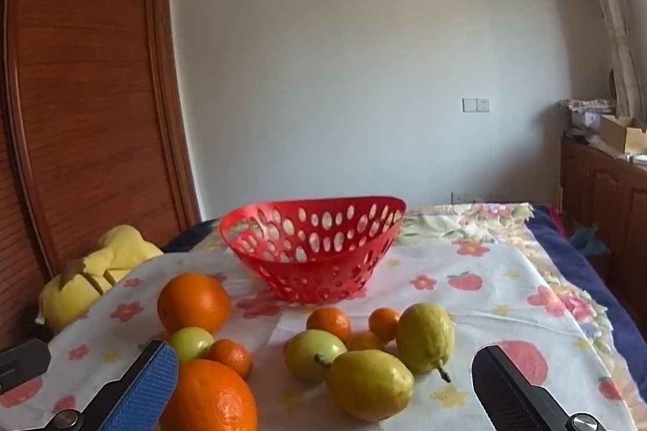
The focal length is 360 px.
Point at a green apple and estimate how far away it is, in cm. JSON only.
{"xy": [313, 350], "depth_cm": 30.2}
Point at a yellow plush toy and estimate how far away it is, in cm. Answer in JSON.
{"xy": [68, 295], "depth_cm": 62.2}
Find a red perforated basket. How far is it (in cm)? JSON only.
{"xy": [275, 235], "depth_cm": 55.2}
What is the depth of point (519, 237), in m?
1.171
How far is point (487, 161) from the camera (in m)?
2.053
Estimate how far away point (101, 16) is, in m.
0.876
